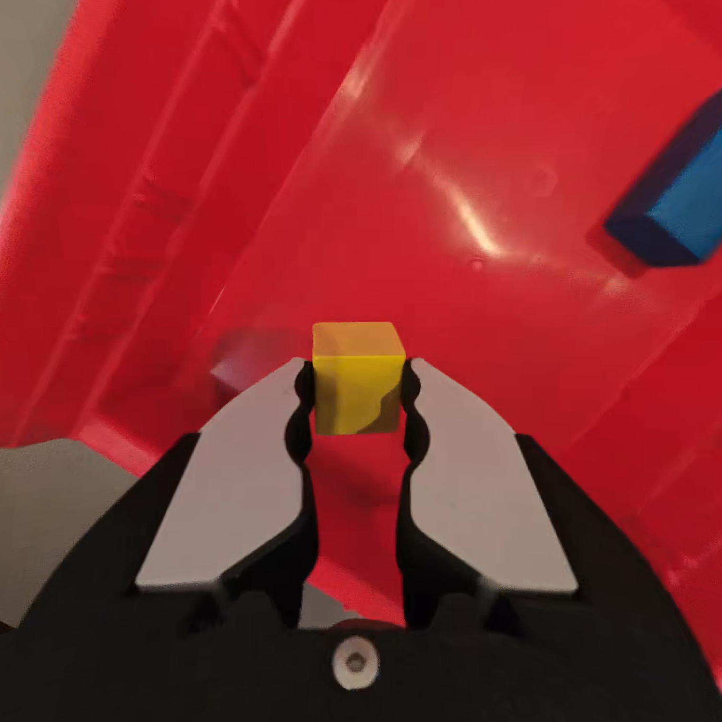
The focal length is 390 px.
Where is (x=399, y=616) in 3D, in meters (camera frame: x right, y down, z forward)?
(0.017, 0.112, 0.161)

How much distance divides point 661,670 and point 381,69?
20.4cm

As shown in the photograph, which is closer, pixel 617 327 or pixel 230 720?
pixel 230 720

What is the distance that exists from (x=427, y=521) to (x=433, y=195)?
0.15 meters

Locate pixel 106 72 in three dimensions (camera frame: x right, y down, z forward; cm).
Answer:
(-5.4, -6.0, 8.8)

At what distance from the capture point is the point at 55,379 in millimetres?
126

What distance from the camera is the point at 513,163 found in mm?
174

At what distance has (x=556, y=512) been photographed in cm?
7.2

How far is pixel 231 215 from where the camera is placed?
0.521 ft

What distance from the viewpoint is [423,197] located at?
0.18 meters

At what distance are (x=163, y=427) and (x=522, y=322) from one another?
0.17 metres

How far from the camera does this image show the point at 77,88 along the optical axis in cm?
8.5

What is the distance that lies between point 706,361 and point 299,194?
18.7cm

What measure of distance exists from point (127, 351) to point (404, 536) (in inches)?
5.14

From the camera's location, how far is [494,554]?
6.4 cm

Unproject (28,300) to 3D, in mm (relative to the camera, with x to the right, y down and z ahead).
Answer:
(-85, -15, 102)

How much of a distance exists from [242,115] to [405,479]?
12.3 cm

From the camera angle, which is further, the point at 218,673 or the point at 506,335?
the point at 506,335

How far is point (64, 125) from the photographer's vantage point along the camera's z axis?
0.09 meters

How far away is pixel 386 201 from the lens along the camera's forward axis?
0.18m
